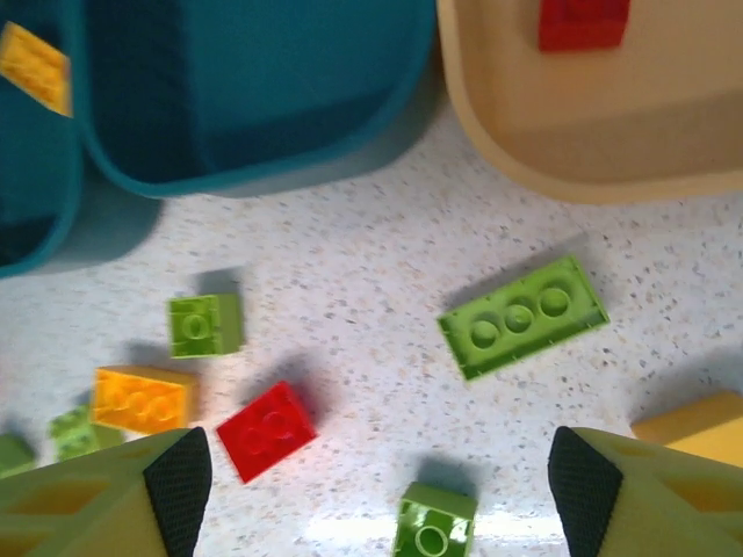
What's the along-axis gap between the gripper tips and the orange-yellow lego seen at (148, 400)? 12.4 centimetres
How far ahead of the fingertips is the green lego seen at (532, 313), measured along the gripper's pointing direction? 9.6 centimetres
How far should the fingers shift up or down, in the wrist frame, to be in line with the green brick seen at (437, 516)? Down: 10.2 centimetres
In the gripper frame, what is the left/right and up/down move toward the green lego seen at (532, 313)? Right: 6.4 centimetres; down: 2.3 centimetres
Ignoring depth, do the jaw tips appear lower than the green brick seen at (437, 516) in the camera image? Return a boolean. False
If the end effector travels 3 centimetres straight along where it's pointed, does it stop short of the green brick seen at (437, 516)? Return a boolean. True
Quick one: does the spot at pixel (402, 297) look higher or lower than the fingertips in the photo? Higher
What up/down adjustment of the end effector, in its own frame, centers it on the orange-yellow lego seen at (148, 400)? Down: 9.5 centimetres
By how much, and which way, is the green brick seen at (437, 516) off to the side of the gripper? Right: 2.6 centimetres
